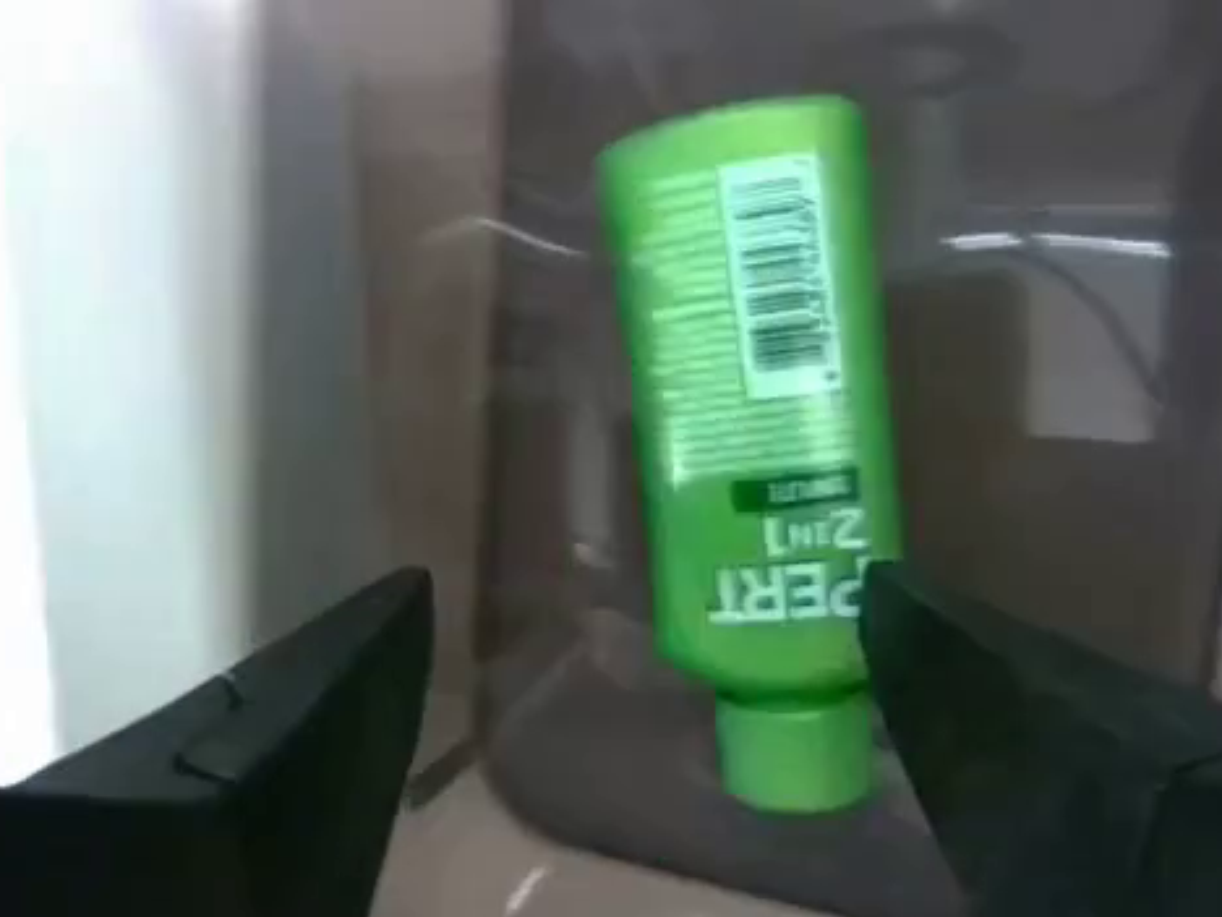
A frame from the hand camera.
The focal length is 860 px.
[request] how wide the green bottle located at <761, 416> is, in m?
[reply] Roughly 0.035 m.
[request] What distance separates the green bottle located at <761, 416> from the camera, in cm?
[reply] I'd say 11.7 cm.
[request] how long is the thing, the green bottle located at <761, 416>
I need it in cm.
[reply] Probably 9.6 cm.
